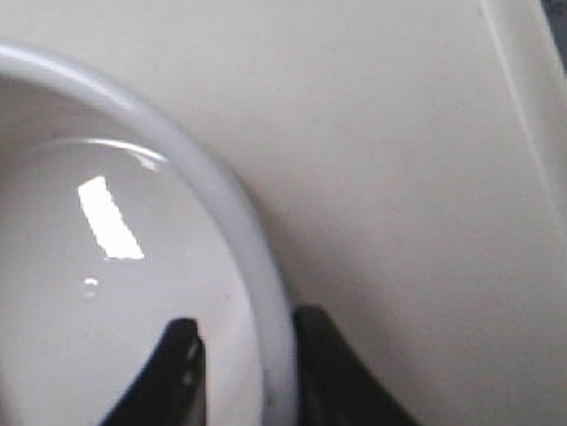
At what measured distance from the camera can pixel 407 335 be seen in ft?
0.660

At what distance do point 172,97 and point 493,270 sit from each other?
0.092 meters

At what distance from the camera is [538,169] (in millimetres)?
205

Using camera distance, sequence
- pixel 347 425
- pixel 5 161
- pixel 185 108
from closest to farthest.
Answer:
pixel 347 425, pixel 5 161, pixel 185 108

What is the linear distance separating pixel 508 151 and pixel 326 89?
0.049 metres

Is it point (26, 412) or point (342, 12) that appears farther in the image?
point (342, 12)

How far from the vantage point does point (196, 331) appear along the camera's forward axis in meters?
0.108

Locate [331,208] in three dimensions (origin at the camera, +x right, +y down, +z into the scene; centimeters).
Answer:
(1.2, -0.1, 20.1)

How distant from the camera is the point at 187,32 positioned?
199mm

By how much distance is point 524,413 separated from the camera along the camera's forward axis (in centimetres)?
20.3

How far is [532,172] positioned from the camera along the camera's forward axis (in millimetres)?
205

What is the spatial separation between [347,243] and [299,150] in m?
0.026

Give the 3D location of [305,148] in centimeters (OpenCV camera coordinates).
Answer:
(0.6, -1.6, 20.1)

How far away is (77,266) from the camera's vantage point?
186mm

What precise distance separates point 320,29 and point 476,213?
61 mm

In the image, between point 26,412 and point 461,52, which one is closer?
point 26,412

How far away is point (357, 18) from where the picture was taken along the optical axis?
203 millimetres

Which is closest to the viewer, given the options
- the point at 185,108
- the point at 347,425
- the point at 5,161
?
the point at 347,425

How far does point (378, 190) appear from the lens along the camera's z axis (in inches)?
7.95

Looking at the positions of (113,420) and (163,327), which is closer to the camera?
(113,420)

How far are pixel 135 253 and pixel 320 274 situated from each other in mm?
47

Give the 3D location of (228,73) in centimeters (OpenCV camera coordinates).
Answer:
(-1.4, -3.6, 20.0)
